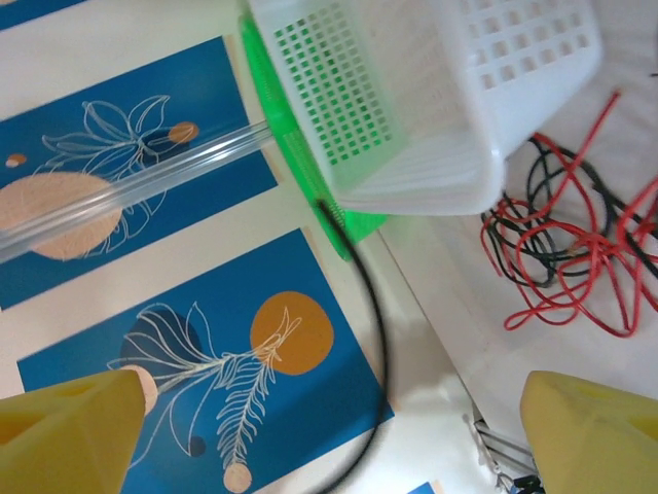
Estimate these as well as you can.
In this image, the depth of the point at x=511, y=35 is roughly 7 inches.
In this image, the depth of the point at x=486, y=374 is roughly 23 inches.
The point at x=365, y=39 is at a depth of 17 inches.
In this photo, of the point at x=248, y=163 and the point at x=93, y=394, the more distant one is the point at x=248, y=163.
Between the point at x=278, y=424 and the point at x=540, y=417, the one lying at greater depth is the point at x=278, y=424.
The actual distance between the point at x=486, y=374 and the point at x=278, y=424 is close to 15 inches.
